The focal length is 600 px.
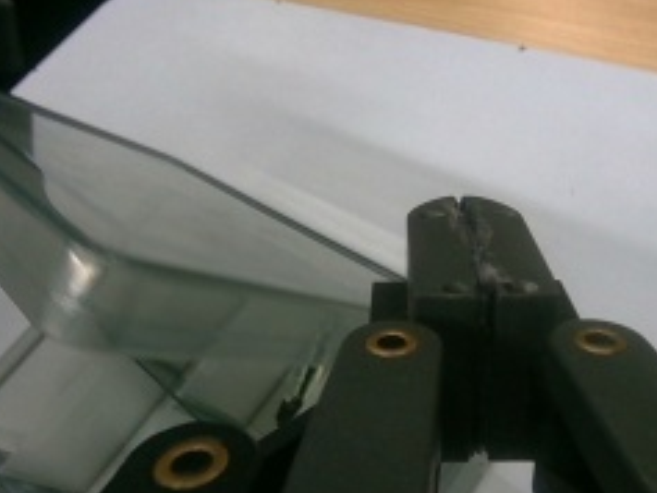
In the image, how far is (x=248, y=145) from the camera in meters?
0.360

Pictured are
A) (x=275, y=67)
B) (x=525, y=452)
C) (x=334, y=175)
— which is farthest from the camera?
(x=275, y=67)

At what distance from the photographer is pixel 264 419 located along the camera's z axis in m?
0.244

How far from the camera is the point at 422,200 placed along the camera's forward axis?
276mm

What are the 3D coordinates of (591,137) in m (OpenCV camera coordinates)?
(0.115, -0.048, 0.251)

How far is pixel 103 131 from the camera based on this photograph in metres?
0.428

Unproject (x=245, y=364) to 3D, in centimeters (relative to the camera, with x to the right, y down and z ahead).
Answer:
(-3.1, 4.6, 23.9)

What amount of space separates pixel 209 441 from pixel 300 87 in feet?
1.066

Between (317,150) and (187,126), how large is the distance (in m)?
0.112

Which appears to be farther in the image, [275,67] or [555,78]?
[275,67]

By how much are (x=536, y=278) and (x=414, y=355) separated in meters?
0.026

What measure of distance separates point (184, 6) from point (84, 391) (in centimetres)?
34.7

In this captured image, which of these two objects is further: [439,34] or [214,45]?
[214,45]

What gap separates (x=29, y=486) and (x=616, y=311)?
0.770ft

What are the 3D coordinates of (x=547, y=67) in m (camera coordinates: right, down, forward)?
(0.107, -0.088, 0.285)

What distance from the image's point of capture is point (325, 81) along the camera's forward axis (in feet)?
1.179

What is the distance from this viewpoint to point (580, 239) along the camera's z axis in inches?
8.94

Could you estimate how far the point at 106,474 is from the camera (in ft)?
0.899

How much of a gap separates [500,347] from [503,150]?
0.205 m

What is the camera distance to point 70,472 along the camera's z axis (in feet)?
0.863

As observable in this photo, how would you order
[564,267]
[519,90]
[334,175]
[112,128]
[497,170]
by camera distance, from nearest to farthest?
1. [564,267]
2. [497,170]
3. [519,90]
4. [334,175]
5. [112,128]

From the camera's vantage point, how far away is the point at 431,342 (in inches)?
2.98

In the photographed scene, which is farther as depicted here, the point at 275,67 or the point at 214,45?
the point at 214,45
